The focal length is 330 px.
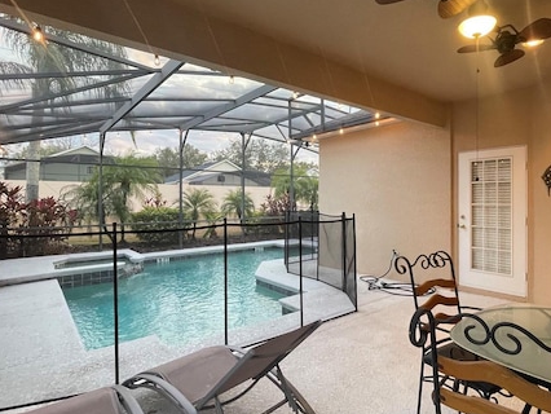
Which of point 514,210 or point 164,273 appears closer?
point 514,210

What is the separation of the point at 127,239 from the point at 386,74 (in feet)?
27.7

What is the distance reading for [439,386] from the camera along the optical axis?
1.19m

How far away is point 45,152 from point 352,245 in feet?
27.4

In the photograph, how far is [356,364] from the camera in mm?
2692

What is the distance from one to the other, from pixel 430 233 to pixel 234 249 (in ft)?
19.6

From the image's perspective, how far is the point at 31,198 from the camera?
29.1 ft

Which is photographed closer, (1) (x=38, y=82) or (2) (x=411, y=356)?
(2) (x=411, y=356)

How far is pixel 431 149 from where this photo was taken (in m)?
4.95

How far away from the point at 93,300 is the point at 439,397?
6462 millimetres

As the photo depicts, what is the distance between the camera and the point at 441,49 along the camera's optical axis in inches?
118

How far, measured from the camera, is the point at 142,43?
2.45 metres

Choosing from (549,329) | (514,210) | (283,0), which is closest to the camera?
(549,329)

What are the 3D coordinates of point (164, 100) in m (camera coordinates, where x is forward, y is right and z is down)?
(6.17, -1.89, -1.89)

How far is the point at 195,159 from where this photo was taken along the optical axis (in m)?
10.9

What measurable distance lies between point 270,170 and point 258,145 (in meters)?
0.99

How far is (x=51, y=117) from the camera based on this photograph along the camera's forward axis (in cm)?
696

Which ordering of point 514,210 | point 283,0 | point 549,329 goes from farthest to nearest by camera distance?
point 514,210 → point 283,0 → point 549,329

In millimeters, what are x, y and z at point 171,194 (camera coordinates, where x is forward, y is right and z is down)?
(10221, -2936, -370)

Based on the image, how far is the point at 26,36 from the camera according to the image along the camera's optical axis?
3943 millimetres

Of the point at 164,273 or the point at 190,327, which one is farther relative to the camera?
the point at 164,273

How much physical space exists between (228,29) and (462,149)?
3699 millimetres

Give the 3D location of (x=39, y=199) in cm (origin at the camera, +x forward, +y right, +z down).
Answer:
(889, -559, -18)
